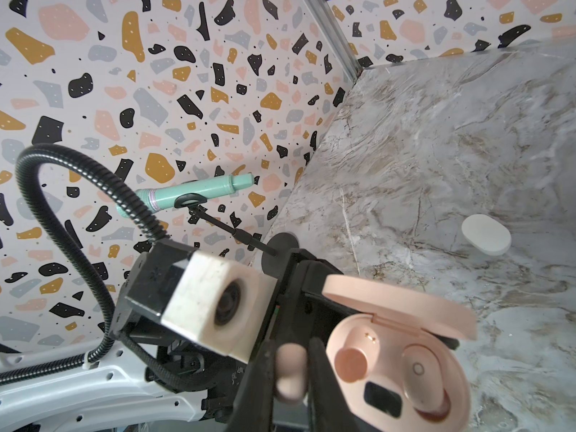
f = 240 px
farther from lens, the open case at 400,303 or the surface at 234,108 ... The surface at 234,108.
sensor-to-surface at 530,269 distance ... 30.3 centimeters.
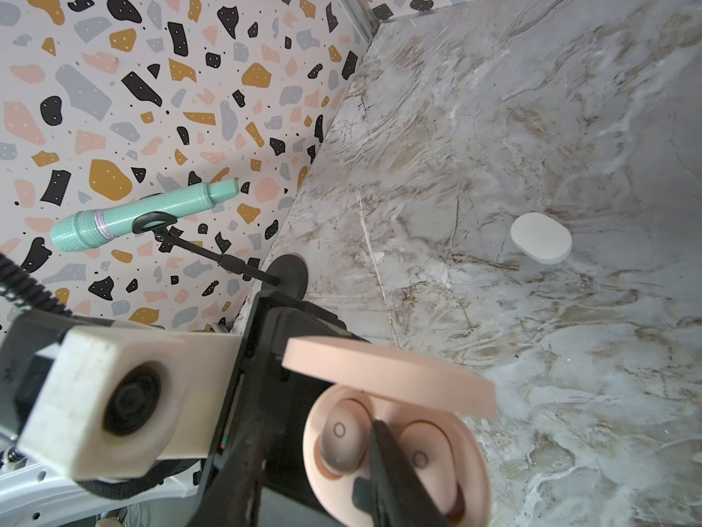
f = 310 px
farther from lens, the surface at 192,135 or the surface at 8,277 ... The surface at 192,135.
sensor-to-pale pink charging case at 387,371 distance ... 7.2 centimeters.
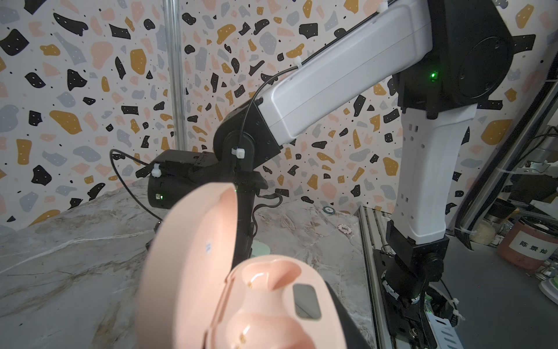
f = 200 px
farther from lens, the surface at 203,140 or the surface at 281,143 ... The surface at 203,140.
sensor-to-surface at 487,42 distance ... 18.8 centimeters.
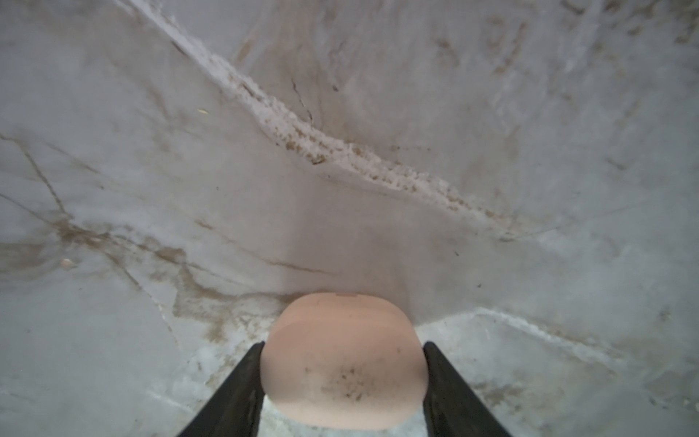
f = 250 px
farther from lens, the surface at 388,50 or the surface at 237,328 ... The surface at 237,328.
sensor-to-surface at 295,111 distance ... 9.4 centimeters.
